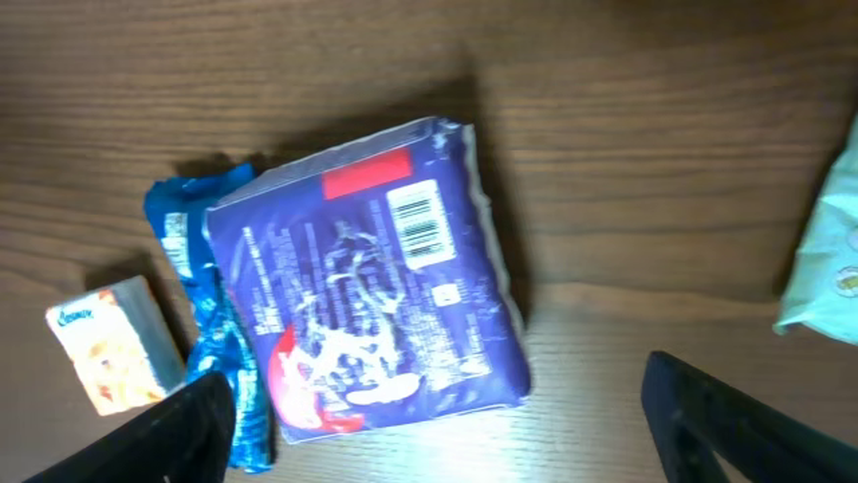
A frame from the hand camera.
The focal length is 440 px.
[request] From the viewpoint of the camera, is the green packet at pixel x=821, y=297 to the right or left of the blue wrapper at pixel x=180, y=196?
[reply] right
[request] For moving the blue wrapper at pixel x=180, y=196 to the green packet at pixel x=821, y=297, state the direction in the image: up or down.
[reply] down
